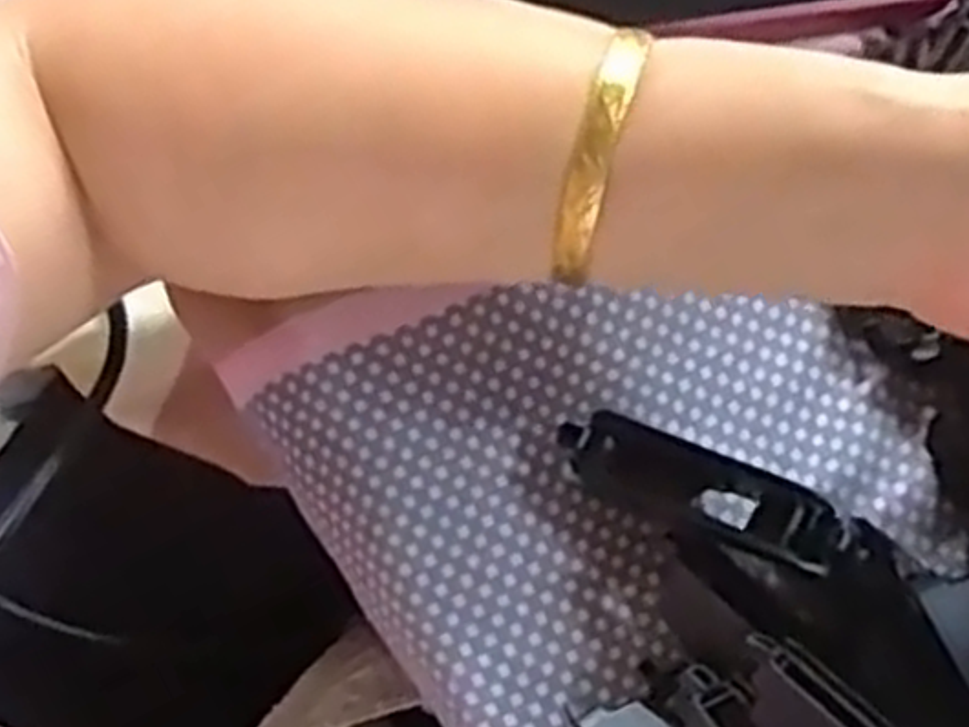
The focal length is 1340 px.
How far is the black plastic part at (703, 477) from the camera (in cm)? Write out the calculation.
Endpoints: (556, 438), (852, 551)
Physical span ≈ 7.7 cm
Span in the image = √((852 - 556)² + (551 - 438)²) = 317 px
Depth = focal length · physical span / span in the image = 1340 · 7.7 / 317 = 32.5 cm
